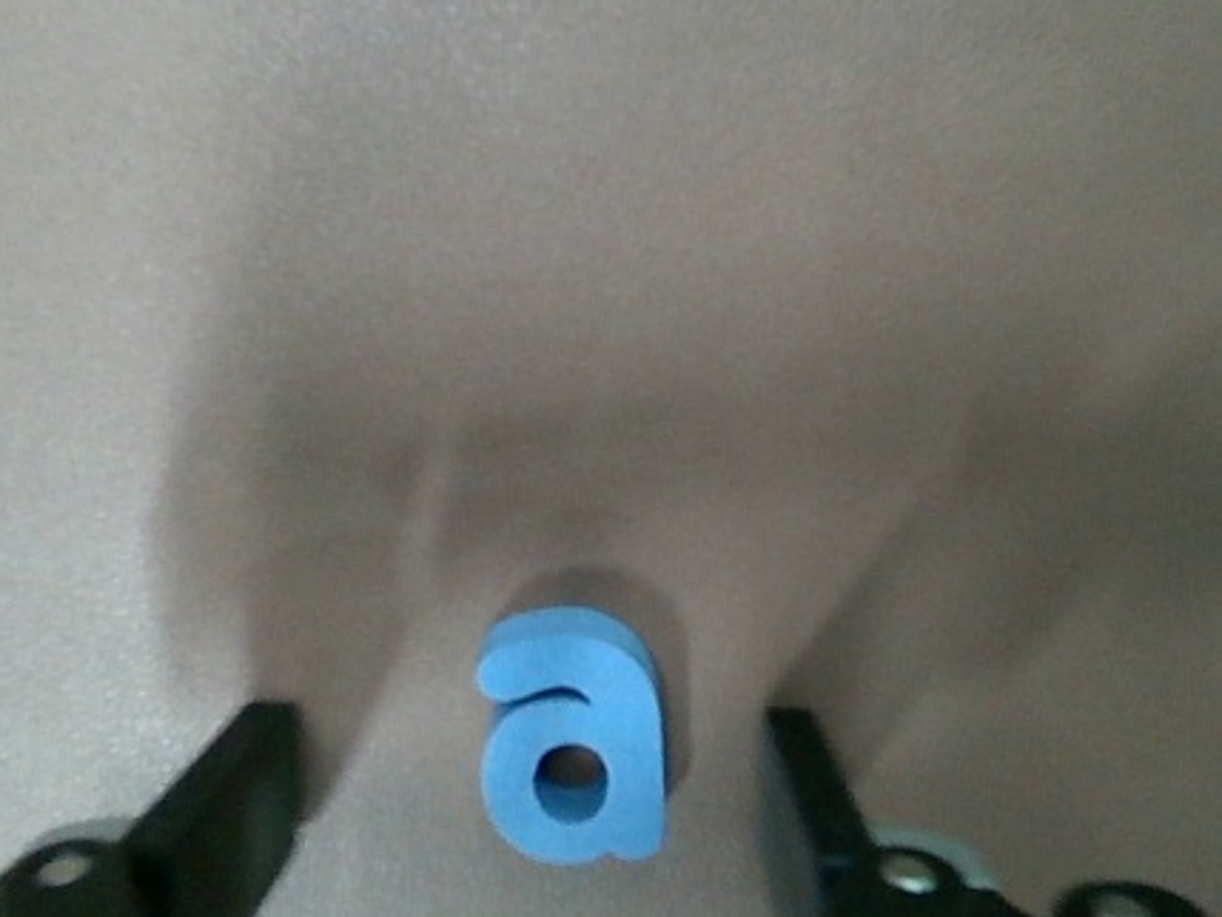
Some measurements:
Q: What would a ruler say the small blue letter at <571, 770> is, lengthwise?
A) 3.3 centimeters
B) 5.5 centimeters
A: A
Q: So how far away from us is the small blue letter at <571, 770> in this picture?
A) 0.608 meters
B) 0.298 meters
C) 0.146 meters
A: C
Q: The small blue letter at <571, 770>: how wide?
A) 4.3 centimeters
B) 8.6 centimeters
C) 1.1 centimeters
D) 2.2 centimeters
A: D
